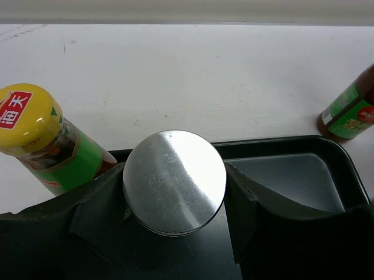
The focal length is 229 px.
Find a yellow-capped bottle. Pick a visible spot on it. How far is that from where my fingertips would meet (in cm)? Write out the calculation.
Where the fingertips would meet: at (175, 168), depth ≈ 14.9 cm
Yellow-capped bottle: at (35, 137), depth ≈ 9.7 cm
Forward = object depth - fingertip depth = 9.7 - 14.9 = -5.2 cm
Right of the fingertips ≈ -5.8 cm
Down from the fingertips ≈ -1.9 cm
Total distance = √(forward² + right² + down²) = √((-5.2)² + (-5.8)² + (-1.9)²) = 8.0 cm
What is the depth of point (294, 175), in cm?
28.7
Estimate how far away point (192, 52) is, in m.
0.38
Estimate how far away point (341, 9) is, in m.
0.43
